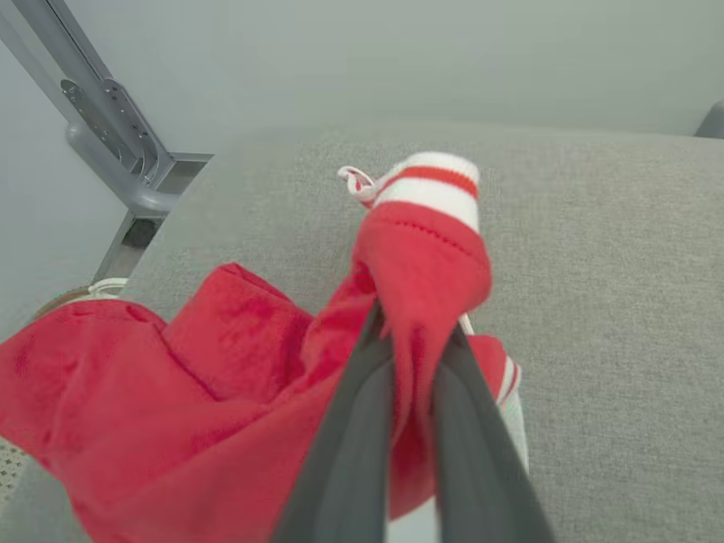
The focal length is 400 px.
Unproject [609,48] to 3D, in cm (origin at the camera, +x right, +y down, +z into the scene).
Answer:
(32.3, -29.3, 47.9)

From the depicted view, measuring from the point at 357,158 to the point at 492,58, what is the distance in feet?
1.123

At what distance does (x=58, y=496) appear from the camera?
0.693 ft

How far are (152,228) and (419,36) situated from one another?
0.602 meters

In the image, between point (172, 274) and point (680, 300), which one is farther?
point (172, 274)

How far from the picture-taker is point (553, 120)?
581 mm

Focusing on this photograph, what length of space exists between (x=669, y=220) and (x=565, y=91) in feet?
1.265

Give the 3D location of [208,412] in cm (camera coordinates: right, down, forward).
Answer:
(-6.1, 5.6, 16.4)

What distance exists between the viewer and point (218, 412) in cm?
16.3

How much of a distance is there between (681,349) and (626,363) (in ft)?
0.106

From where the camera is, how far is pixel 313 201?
0.966 feet

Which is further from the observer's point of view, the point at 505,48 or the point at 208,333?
the point at 505,48

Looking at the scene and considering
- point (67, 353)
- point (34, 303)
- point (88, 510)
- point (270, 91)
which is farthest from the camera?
point (270, 91)

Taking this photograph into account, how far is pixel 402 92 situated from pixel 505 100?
15.6 cm

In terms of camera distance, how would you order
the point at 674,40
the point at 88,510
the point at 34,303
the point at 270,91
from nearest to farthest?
1. the point at 88,510
2. the point at 674,40
3. the point at 34,303
4. the point at 270,91

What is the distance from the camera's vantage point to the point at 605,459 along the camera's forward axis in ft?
0.565

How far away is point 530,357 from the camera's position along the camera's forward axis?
0.666ft

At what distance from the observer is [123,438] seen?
0.547ft

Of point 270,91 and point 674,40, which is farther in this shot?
point 270,91

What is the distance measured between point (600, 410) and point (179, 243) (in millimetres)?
291

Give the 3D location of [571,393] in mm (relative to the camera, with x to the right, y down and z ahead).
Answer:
(105, 61, 190)

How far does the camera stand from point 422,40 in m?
0.527

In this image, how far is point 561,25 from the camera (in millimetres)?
471
